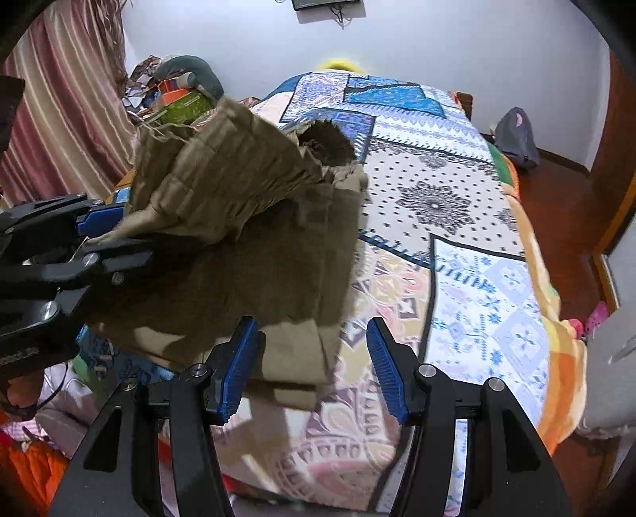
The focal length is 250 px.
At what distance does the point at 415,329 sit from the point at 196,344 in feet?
0.488

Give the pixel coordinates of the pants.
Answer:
(247, 223)

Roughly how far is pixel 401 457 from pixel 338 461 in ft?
0.131

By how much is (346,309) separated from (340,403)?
64 millimetres

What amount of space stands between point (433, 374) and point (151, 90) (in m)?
2.226

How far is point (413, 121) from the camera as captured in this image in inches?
15.20

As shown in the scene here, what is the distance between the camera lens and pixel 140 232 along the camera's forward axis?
86mm

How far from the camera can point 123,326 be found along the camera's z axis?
123 millimetres

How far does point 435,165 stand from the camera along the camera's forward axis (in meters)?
0.333

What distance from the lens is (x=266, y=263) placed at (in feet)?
0.503

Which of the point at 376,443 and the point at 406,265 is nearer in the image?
the point at 376,443

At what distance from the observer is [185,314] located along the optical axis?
0.426 ft

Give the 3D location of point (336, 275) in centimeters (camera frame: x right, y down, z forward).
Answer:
(1.7, 0.8, 16.6)

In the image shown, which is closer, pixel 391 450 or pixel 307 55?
pixel 391 450

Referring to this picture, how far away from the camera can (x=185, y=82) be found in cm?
124.8

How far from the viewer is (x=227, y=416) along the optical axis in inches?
2.48

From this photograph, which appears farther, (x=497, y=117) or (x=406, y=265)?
(x=497, y=117)

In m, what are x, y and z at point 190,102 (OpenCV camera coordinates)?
(-0.876, -1.169, 1.350)
